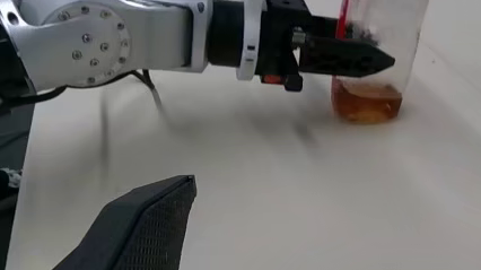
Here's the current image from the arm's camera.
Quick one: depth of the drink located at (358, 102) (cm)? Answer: 37 cm
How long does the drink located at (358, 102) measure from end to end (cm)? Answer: 6 cm
